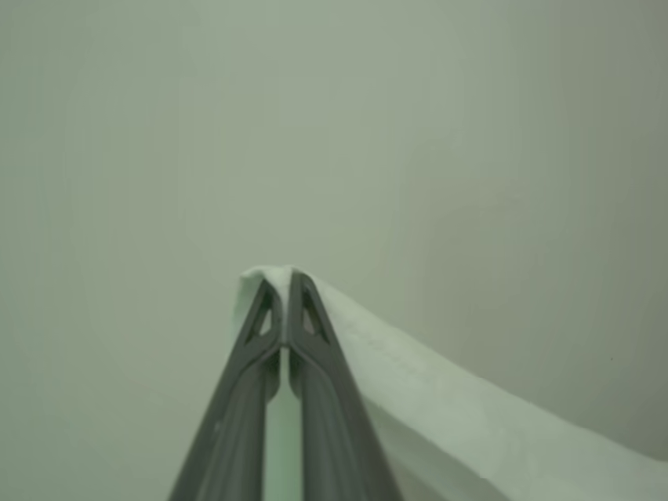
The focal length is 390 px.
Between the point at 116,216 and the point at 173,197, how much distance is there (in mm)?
67

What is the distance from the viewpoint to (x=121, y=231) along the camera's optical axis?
40.3cm

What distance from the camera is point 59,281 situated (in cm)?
37.8

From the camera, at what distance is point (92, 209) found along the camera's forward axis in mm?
393

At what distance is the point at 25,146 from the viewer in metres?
0.368

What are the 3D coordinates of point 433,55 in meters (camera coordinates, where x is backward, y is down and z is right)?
(-0.555, -0.273, 0.138)

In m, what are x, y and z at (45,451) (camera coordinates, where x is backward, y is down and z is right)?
(-0.367, 0.218, -0.309)

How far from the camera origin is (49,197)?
0.377 meters

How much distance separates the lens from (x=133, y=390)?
1.324ft

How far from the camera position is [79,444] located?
1.249ft

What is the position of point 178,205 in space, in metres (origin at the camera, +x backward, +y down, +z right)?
(-0.429, -0.052, -0.182)

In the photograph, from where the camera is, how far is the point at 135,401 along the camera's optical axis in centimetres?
40.4

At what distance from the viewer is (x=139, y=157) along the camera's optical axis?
415 mm
